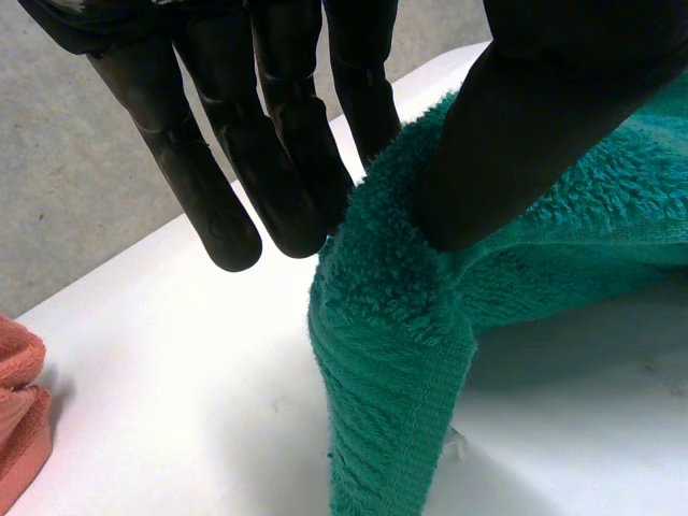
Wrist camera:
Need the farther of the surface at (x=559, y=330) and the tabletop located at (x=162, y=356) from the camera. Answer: the tabletop located at (x=162, y=356)
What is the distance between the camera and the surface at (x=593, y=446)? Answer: 16.6 centimetres
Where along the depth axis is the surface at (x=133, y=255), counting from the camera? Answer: 61.3 centimetres
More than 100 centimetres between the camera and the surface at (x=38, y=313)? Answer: nope
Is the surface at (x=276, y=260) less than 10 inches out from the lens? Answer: nope
